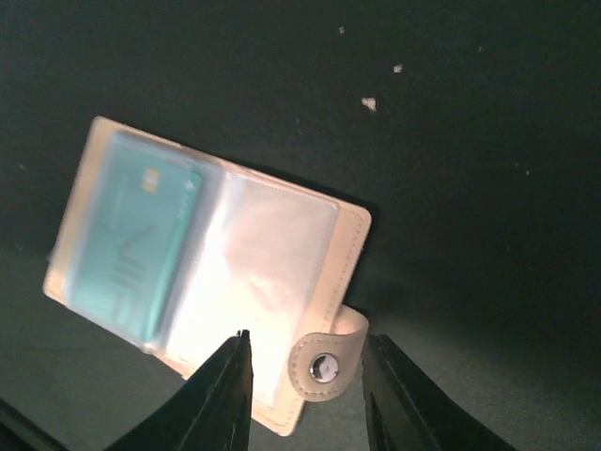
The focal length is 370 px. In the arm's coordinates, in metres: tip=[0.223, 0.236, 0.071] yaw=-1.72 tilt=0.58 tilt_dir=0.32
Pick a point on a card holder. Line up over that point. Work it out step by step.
Card holder: pixel (186, 248)
Going straight down, the gripper lands at: (336, 326)
Offset right in the picture: about -0.077 m
Offset up in the picture: about 0.028 m
Picture right, in the arm's axes = (cos(yaw), sin(yaw)) = (cos(-1.72), sin(-1.72)) = (-0.149, -0.989)
Picture up, in the arm's axes = (-sin(yaw), cos(yaw)) = (0.989, -0.149)
Move = offset right * picture right + offset up * picture up = -0.077 * (-0.149, -0.989) + 0.028 * (0.989, -0.149) = (0.039, 0.072) m
New position = tip + move = (0.223, 0.236) + (0.039, 0.072) = (0.262, 0.308) m
Length of the move = sqrt(0.039^2 + 0.072^2) = 0.082 m
Already lined up (within 0.02 m)? 0.082 >= 0.02, so no
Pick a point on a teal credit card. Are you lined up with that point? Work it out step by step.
Teal credit card: pixel (141, 210)
Going straight down, the gripper lands at: (336, 326)
Offset right in the picture: about -0.101 m
Offset up in the picture: about 0.046 m
Picture right, in the arm's axes = (cos(yaw), sin(yaw)) = (cos(-1.72), sin(-1.72)) = (-0.149, -0.989)
Picture up, in the arm's axes = (-sin(yaw), cos(yaw)) = (0.989, -0.149)
Move = offset right * picture right + offset up * picture up = -0.101 * (-0.149, -0.989) + 0.046 * (0.989, -0.149) = (0.061, 0.093) m
New position = tip + move = (0.223, 0.236) + (0.061, 0.093) = (0.284, 0.329) m
Length of the move = sqrt(0.061^2 + 0.093^2) = 0.111 m
Lined up (within 0.02 m)? 0.111 >= 0.02, so no
